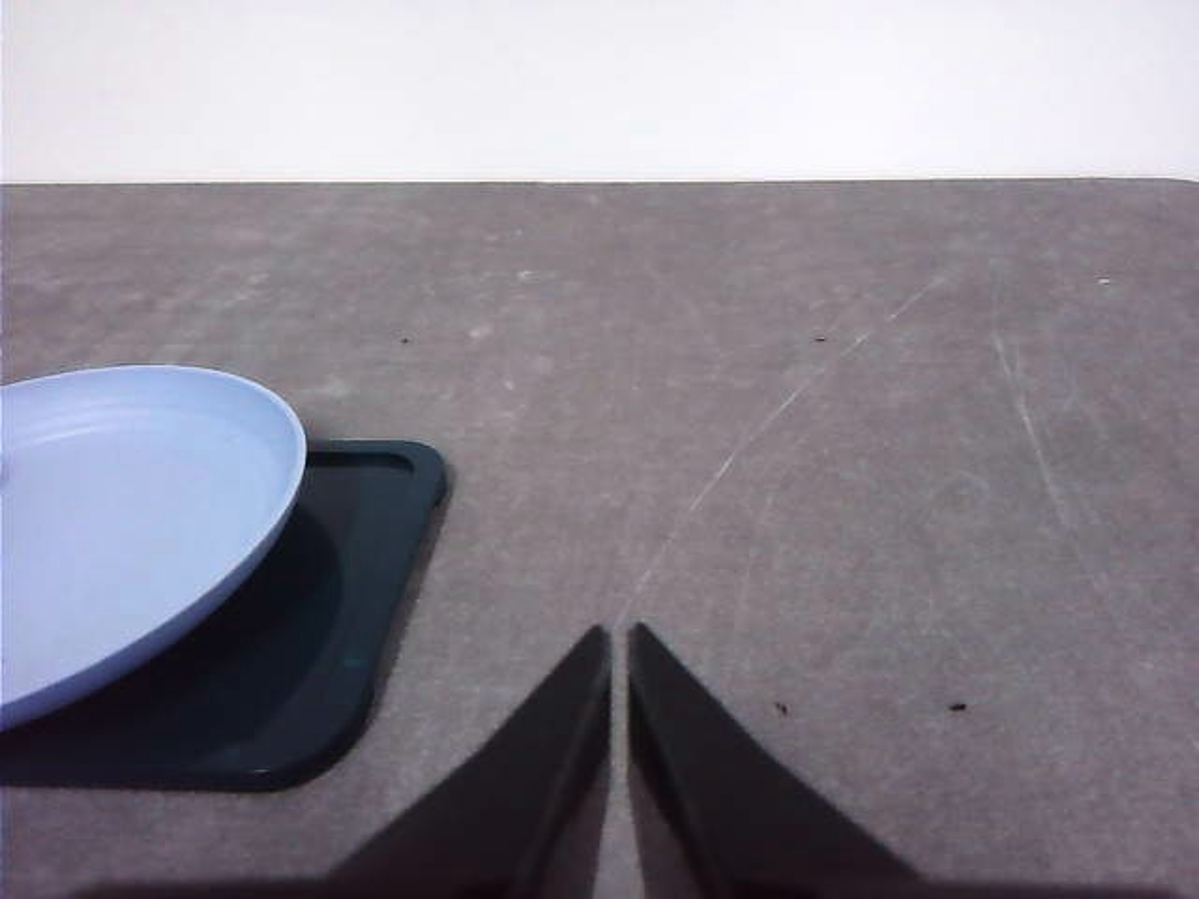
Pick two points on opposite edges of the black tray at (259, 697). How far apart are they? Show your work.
Actual size ≈ 14.6 cm
Edge pixels: (126, 787), (445, 489)
Size in pixels = sqrt((445 - 126)^2 + (787 - 489)^2) = 437 px
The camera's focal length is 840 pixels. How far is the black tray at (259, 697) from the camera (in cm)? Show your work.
Distance from the camera = focal length * actual size / size in pixels = 840 * 14.6 / 437 = 28.1 cm
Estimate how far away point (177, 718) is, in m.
0.25
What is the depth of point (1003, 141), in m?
0.68
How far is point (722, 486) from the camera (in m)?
0.35
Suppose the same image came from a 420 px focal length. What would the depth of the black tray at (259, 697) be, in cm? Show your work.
Distance from the camera = focal length * actual size / size in pixels = 420 * 14.6 / 437 = 14.0 cm
